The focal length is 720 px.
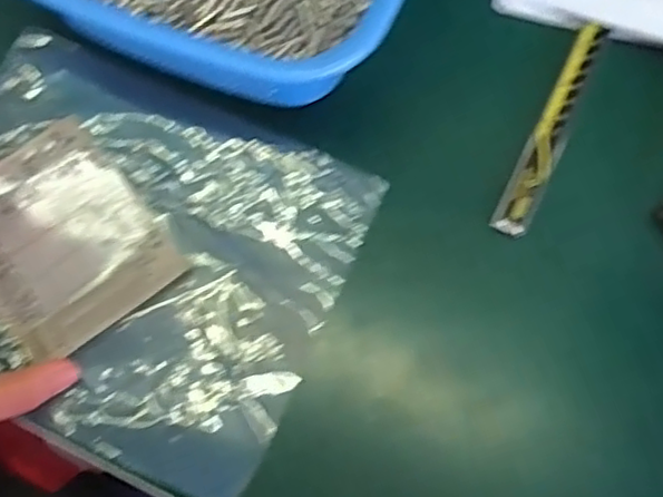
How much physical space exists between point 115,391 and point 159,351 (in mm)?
28

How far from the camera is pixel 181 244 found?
37.1 centimetres

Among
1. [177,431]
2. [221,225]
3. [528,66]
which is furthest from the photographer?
[528,66]

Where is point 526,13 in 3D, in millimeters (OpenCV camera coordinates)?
(112, -135, 420)

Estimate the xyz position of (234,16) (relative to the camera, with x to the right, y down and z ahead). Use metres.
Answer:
(-0.052, -0.126, 0.390)

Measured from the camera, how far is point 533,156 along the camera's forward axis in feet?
1.28

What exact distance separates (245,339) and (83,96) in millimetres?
160

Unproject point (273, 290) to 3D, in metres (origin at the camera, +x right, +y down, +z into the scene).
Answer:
(-0.030, 0.021, 0.368)

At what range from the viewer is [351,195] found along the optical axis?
38.6 centimetres

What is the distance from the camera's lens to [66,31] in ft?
1.30

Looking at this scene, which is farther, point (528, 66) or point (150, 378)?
point (528, 66)

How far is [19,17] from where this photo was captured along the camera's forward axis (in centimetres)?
39.2

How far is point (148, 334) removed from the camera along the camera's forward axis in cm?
36.1

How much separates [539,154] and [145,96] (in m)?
0.21

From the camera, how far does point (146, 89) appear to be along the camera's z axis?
39.2 cm

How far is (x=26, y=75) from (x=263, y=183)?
142 mm

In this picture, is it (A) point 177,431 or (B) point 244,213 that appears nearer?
(A) point 177,431

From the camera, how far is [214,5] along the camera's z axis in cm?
39.2

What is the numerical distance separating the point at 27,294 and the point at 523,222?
25.7 cm

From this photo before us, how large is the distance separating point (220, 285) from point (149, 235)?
45 mm

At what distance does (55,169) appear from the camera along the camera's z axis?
37.6 cm

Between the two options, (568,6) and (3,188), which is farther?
(568,6)

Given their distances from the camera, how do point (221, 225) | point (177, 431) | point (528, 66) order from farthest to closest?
point (528, 66)
point (221, 225)
point (177, 431)
